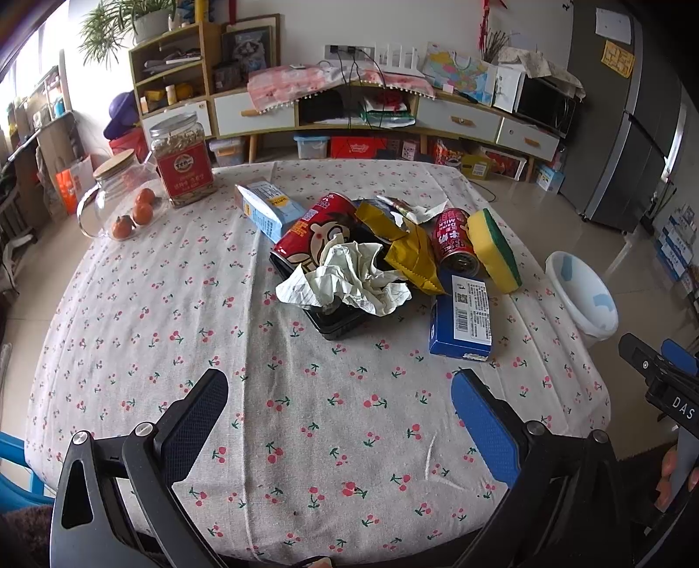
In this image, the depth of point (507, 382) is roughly 21cm.
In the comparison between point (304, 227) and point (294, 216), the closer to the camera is point (304, 227).
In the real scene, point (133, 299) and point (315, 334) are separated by 23cm, point to point.
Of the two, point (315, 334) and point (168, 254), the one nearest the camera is point (315, 334).
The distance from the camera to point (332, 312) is 22cm.
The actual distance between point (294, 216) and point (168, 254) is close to 18cm.
